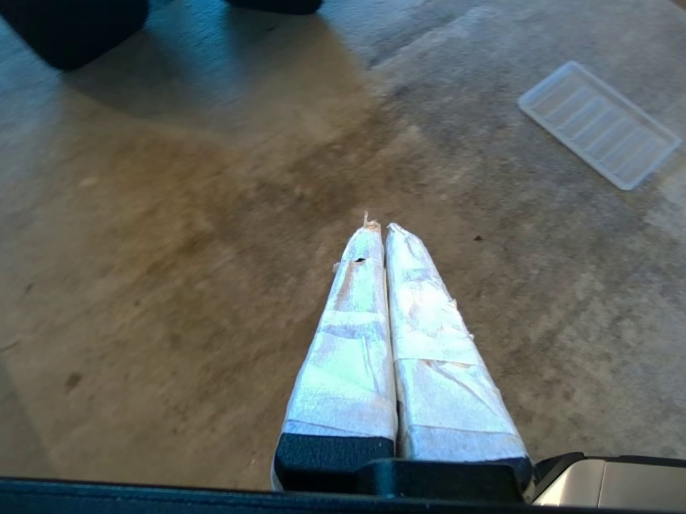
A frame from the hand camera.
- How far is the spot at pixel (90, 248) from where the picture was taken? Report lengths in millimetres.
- 743 mm
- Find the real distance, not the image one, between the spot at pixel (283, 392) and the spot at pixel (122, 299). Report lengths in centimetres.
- 29.1 cm
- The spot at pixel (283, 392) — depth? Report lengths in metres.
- 0.664 m
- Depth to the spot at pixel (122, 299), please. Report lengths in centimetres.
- 71.0 cm
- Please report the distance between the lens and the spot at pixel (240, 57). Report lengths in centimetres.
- 93.4 cm
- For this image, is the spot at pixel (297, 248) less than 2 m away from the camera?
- yes
